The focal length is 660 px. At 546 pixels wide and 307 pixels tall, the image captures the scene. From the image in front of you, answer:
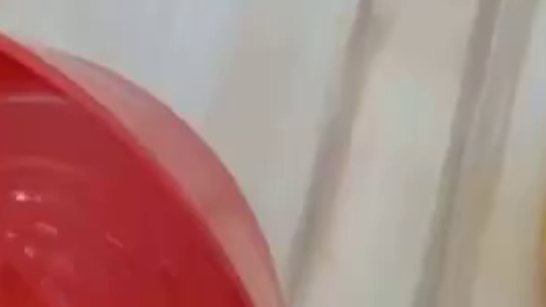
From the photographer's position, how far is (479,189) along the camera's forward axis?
262mm

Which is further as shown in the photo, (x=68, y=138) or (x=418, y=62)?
(x=418, y=62)

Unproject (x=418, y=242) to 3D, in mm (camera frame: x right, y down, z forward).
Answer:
(53, 34, 251)

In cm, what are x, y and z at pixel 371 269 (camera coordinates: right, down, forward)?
(3.5, 4.3, 24.4)

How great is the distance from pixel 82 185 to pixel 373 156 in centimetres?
16.0

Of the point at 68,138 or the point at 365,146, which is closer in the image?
the point at 68,138

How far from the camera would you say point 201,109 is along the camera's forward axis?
253mm

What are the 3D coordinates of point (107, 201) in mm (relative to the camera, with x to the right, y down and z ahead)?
(-29, 9, 115)

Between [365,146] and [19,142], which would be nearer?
[19,142]

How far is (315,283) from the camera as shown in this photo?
239 millimetres

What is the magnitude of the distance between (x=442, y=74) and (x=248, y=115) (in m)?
0.08

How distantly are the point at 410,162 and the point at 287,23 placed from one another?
0.07 meters

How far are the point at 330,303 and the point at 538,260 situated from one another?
8.2 centimetres

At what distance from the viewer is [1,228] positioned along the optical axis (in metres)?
0.12

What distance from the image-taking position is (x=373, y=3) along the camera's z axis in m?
0.28

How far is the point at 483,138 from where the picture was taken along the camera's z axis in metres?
0.27

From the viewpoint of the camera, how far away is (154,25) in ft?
0.86

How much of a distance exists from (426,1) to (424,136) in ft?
0.19

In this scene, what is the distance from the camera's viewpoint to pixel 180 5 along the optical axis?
10.47 inches

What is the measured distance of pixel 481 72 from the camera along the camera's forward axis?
0.28m

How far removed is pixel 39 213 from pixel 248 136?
0.14 metres
